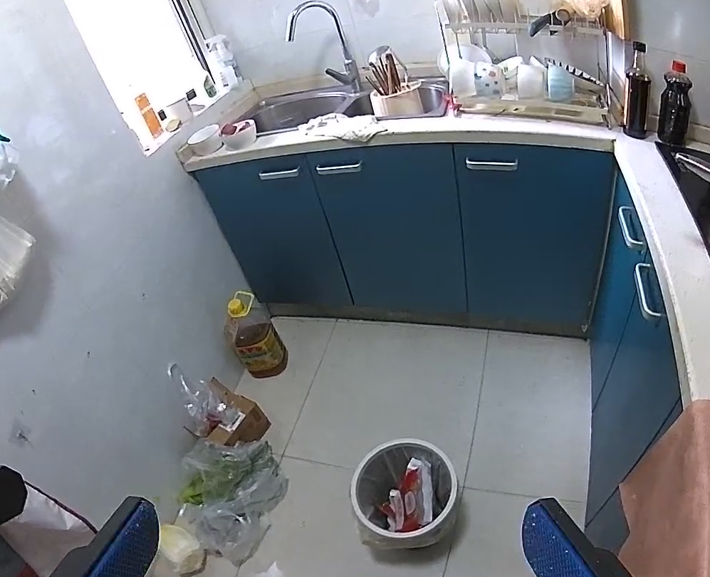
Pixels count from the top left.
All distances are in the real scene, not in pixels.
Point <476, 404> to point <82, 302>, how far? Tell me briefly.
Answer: roughly 1.21 m
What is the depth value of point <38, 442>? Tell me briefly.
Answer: Roughly 0.82 m from the viewpoint.
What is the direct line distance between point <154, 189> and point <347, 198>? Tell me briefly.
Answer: Estimated: 0.59 m.
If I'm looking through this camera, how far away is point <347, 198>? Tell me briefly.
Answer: Approximately 1.30 m.
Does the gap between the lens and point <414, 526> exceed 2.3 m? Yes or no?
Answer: No.
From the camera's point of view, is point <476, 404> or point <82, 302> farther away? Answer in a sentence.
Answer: The farther one is point <476, 404>.
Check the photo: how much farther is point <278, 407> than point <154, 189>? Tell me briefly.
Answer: Roughly 0.29 m farther from the camera.
